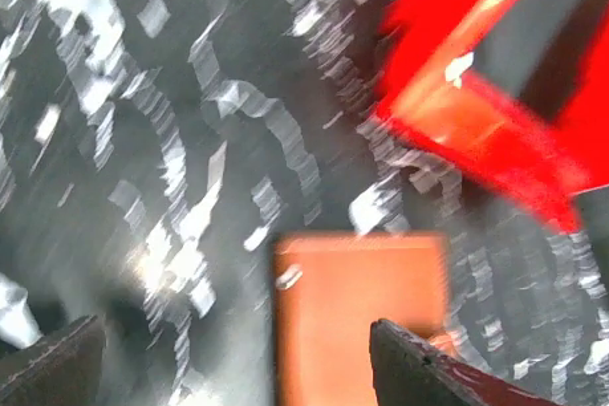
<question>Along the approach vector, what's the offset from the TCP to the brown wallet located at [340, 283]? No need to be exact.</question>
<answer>5 centimeters</answer>
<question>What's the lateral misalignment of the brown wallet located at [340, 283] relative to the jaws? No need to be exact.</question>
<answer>Right: 4 centimeters</answer>
